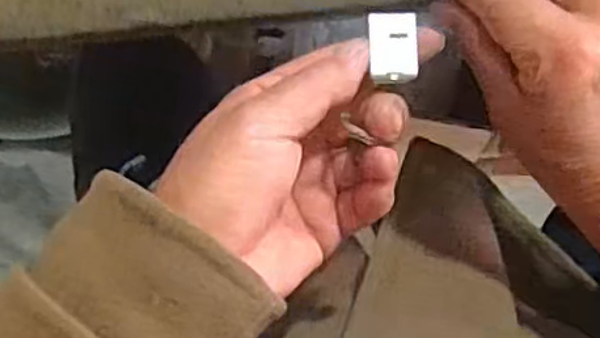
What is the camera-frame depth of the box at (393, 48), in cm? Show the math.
Opposite edges: (393, 11), (393, 86)
Real span parallel to the image plane ≈ 3.0 cm
Span in pixels = 86 − 11 = 75 px
Focal length ≈ 790 px
Depth = focal length × real span ÷ span in pixels = 790 × 3.0 ÷ 75 = 31.6 cm
